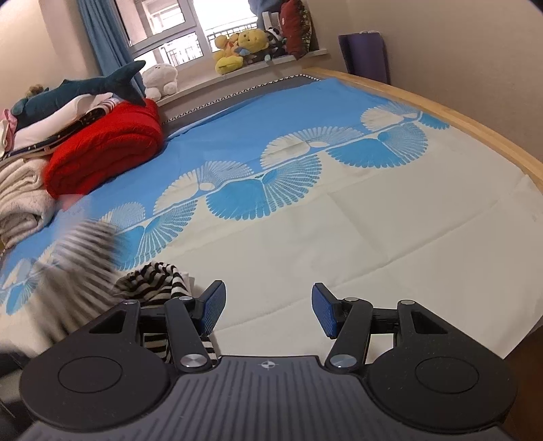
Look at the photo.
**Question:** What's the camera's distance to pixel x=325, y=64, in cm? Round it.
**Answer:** Along the camera's viewing axis, pixel x=325, y=64 is 125 centimeters out.

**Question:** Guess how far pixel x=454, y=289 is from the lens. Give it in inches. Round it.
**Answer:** Looking through the camera, pixel x=454, y=289 is about 10 inches away.

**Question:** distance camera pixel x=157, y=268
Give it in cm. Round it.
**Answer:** From where the picture was taken, pixel x=157, y=268 is about 34 centimeters away.

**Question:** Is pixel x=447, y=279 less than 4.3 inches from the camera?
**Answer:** no

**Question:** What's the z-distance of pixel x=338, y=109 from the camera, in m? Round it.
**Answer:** Pixel x=338, y=109 is at a depth of 0.74 meters.

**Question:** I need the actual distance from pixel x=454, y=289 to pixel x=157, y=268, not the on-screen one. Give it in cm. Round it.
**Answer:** In the real scene, pixel x=454, y=289 and pixel x=157, y=268 are separated by 40 centimeters, point to point.

